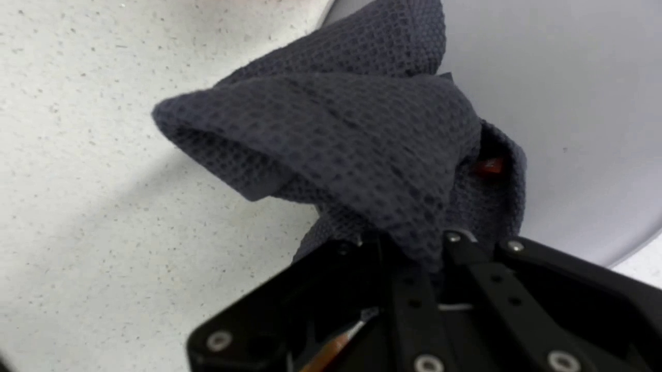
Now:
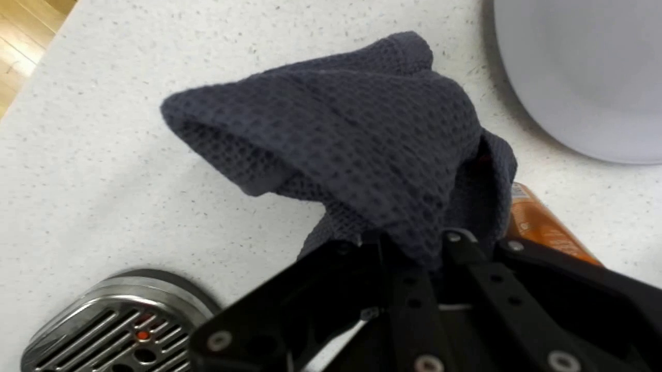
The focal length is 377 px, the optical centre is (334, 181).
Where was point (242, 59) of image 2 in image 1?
[41, 115]
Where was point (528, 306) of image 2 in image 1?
on the gripper
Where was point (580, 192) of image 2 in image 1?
hidden
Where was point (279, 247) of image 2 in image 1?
[74, 311]
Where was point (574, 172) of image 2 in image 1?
hidden
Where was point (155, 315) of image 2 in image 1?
out of view
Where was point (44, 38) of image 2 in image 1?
out of view
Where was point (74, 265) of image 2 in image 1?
out of view
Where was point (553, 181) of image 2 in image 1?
hidden
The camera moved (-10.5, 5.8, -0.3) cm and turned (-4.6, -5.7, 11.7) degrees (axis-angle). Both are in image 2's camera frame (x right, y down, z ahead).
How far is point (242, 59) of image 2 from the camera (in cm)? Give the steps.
In image 1: (41, 115)
Lens distortion: small
Corrected for the turn = (41, 115) rotated by (4.6, 5.7, -11.7) degrees = (85, 143)
Parallax in x = 85 - 242 = -157 px
Pixels from centre = 85 - 334 = -249 px
Depth = (focal length × move right - pixels from centre × move ahead) / parallax = (377 × (-10.5) - (-249) × (-0.3)) / (-157) = (-3958.5 - 74.7) / (-157) = -4033.2 / (-157) = 25.7 cm
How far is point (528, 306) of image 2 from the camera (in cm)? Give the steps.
In image 1: it moves with the camera, so can't triangulate
Depth ≈ 8.4 cm
